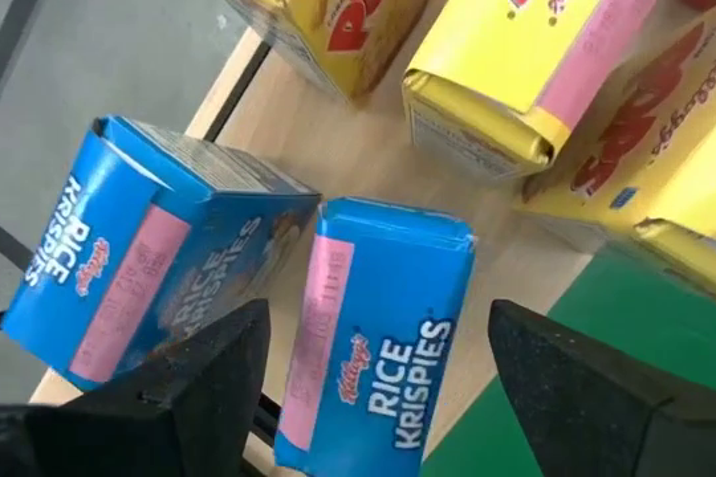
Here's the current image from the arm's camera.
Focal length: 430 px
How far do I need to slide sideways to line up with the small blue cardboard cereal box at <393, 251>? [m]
right 0.002 meters

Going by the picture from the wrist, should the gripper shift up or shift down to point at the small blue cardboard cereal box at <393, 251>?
up

